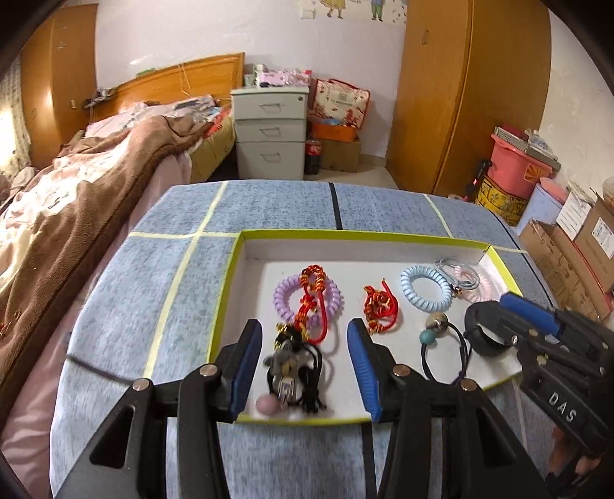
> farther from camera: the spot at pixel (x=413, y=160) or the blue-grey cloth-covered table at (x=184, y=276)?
The spot at pixel (x=413, y=160)
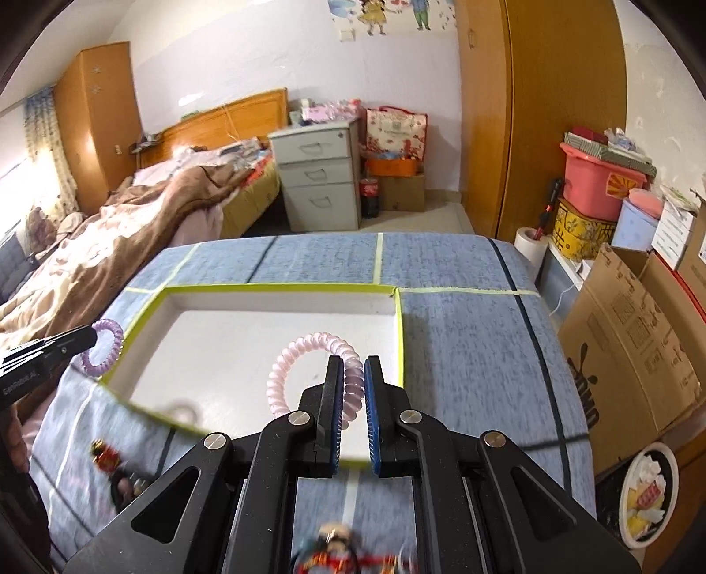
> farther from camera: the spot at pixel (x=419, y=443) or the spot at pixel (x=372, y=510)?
The spot at pixel (x=372, y=510)
